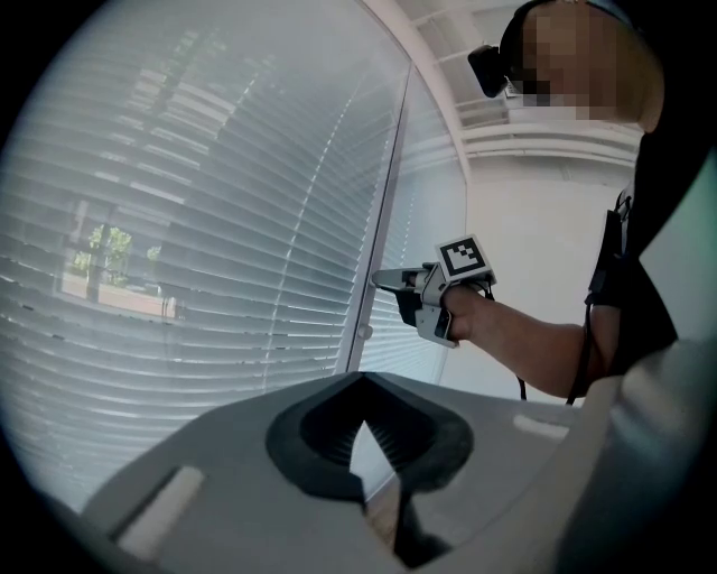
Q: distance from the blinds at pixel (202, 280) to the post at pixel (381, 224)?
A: Roughly 37.0 cm in a straight line.
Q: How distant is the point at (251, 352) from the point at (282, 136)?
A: About 33.3 cm.
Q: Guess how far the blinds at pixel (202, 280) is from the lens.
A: 15.8 cm, roughly.
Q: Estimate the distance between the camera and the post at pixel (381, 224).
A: About 39.9 cm from the camera.
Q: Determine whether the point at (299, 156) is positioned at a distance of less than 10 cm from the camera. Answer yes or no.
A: no
